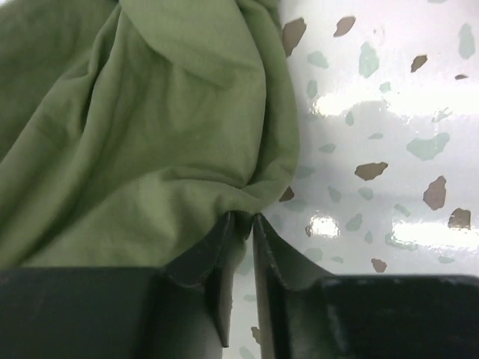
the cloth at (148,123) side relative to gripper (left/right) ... left
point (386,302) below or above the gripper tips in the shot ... below
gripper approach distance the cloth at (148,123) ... 8.5 centimetres
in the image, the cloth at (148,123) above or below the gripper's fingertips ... above
